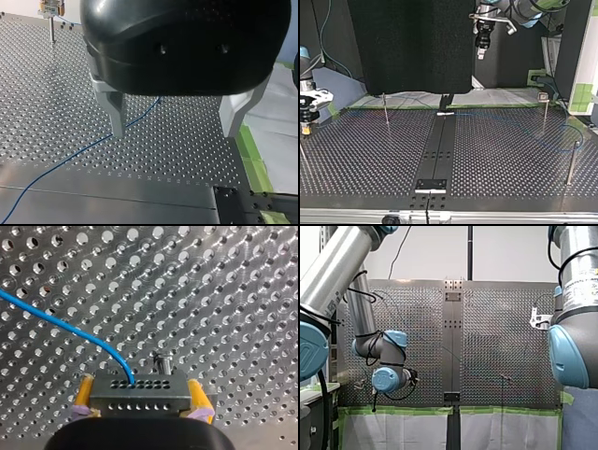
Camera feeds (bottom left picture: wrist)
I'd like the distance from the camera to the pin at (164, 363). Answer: Approximately 26.6 cm
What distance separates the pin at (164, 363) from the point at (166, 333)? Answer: Approximately 2.8 cm
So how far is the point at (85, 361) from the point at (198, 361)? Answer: Approximately 11.2 cm
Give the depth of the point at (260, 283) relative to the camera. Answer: Approximately 24.8 cm
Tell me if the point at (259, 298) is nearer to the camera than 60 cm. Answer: Yes
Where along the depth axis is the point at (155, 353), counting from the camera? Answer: Approximately 27.5 cm
